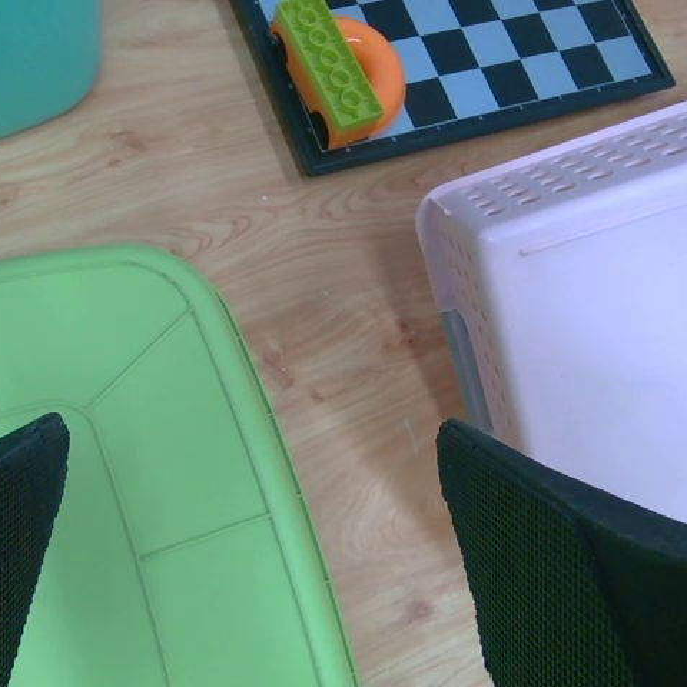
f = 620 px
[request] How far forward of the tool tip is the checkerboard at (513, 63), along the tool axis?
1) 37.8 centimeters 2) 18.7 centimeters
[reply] 1) 37.8 centimeters
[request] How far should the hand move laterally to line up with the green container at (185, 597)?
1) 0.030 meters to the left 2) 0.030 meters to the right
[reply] 1) 0.030 meters to the left
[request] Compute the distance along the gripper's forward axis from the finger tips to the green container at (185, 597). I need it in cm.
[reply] 1.0 centimeters.
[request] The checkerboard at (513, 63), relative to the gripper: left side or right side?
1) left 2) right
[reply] 2) right
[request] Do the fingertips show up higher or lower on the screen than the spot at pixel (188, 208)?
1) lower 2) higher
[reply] 1) lower
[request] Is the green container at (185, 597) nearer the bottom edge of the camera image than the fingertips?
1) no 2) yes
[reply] 2) yes
